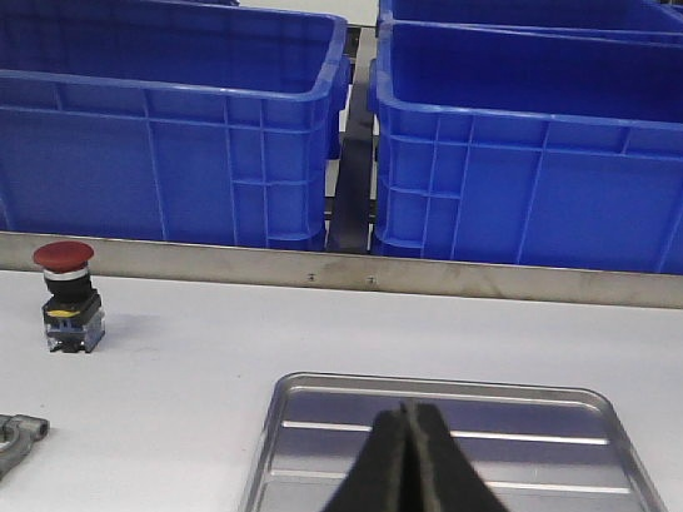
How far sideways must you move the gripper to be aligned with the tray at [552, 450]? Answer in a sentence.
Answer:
The lateral shift required before the jaws line up with the tray at [552, 450] is 97 millimeters to the right.
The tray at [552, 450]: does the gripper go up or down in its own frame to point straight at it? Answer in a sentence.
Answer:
For pointing at the tray at [552, 450], the required vertical shift in the gripper frame is down.
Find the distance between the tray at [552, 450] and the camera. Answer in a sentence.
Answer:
The tray at [552, 450] appears at a camera distance of 405 millimeters.
